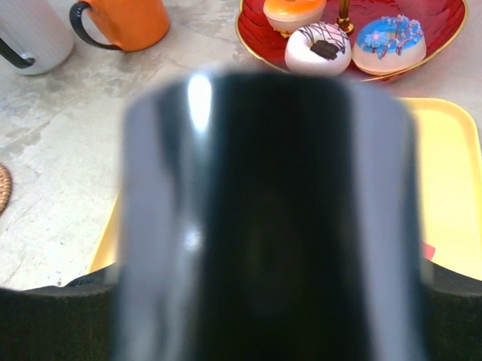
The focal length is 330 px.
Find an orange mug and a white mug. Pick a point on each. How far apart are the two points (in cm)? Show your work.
Orange mug: at (131, 22), depth ≈ 36.9 cm
White mug: at (17, 26), depth ≈ 35.4 cm
Difference across the image ≈ 11.9 cm
Depth difference = 36.9 − 35.4 = 1.5 cm
Distance = √(difference across the image² + depth difference²) = √(11.9² + 1.5²) = 12.0 cm
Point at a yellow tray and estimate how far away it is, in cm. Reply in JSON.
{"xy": [459, 233], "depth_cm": 24.6}
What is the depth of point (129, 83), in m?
0.38
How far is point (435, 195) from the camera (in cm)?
26.3
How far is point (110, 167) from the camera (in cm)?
32.3
